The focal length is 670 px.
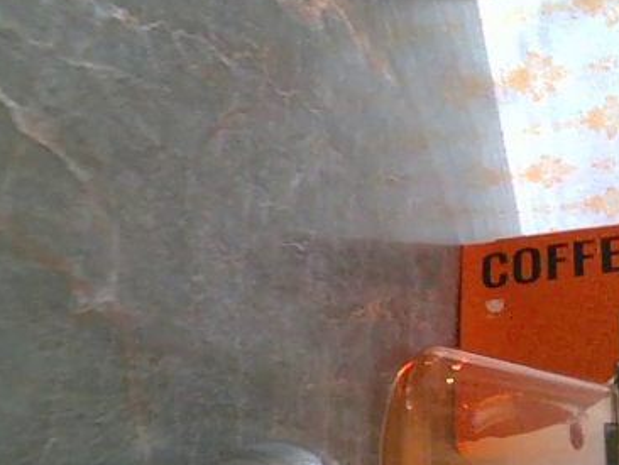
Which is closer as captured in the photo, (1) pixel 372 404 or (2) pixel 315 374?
(2) pixel 315 374

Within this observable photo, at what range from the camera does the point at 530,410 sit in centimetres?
25.2

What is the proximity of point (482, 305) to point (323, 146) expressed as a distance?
0.235 meters

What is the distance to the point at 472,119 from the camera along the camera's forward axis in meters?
0.508

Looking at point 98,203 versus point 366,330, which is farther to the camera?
point 366,330

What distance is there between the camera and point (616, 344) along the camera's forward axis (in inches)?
14.34

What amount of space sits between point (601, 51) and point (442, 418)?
447mm

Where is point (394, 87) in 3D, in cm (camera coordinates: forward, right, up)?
(30.8, 3.8, 6.5)

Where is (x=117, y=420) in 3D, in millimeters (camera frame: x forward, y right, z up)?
(118, -35, -34)

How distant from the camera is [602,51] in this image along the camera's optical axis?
588 mm

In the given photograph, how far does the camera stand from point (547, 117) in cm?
66.3

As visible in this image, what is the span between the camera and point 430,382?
0.878 feet

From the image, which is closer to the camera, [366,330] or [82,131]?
[82,131]

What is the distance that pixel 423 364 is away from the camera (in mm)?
278

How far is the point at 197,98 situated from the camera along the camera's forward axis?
0.493 ft

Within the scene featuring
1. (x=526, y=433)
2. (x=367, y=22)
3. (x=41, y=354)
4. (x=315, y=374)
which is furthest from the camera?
(x=367, y=22)

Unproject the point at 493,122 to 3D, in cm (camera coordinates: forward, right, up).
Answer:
(61.0, 16.3, 9.7)

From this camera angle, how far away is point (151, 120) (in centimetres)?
13.3

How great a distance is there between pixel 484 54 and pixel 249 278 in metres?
0.470

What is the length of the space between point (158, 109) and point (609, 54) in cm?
55.1

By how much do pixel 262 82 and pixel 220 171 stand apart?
0.118 ft

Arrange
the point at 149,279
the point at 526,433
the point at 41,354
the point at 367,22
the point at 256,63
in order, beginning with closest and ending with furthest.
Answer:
the point at 41,354 → the point at 149,279 → the point at 256,63 → the point at 526,433 → the point at 367,22

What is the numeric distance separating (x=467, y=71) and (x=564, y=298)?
19.1 cm
